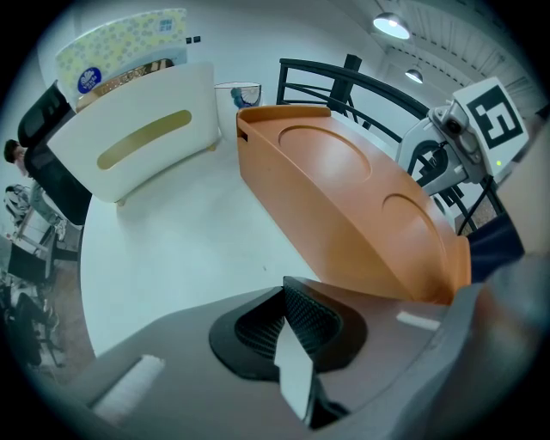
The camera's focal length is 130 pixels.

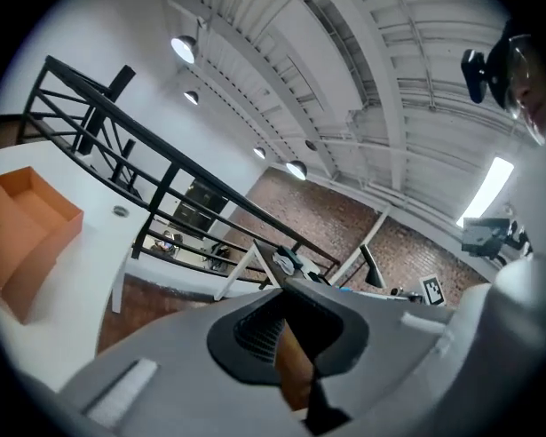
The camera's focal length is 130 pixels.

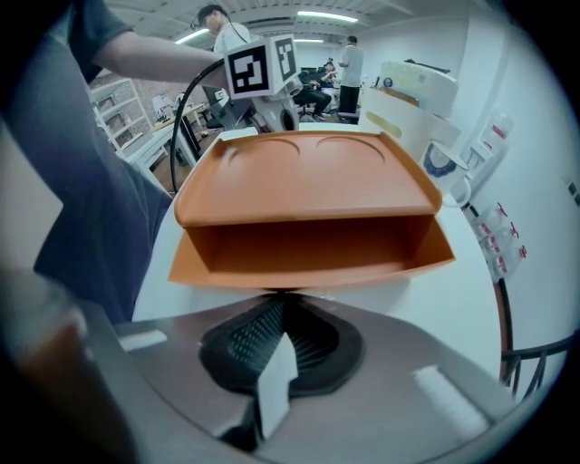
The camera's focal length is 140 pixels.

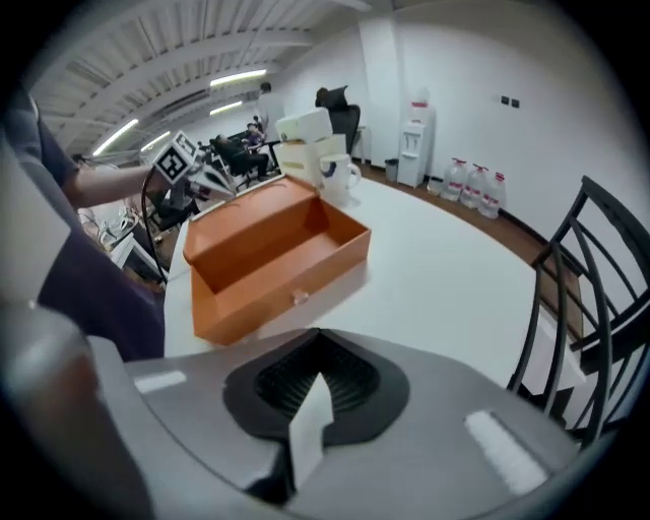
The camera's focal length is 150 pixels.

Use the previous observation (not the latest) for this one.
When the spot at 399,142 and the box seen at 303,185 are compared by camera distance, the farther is the spot at 399,142.
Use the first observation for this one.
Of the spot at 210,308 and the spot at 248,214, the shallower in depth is the spot at 210,308.
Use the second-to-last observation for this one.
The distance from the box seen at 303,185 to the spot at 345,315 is 10.0 cm.
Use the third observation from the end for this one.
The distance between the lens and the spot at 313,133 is 245.4 cm.
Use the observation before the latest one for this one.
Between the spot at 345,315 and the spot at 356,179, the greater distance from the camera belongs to the spot at 356,179.
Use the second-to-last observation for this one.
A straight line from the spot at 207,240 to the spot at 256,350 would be 12.6 cm long.
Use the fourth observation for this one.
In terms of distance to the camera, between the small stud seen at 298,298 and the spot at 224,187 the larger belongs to the spot at 224,187.
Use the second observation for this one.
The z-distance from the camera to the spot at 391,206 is 225.1 cm.
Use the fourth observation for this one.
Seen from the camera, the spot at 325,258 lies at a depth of 18.8 cm.
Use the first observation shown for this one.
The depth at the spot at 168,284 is 13.4 cm.
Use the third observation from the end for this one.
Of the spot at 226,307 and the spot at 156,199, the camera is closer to the spot at 226,307.
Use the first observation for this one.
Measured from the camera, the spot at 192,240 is 16.6 cm away.
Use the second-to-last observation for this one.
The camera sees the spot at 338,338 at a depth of 5.0 cm.
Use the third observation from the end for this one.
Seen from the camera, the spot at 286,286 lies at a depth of 9.5 cm.
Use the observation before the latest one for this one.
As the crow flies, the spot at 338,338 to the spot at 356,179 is 12.0 cm.
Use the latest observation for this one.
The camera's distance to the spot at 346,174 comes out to 34.1 cm.
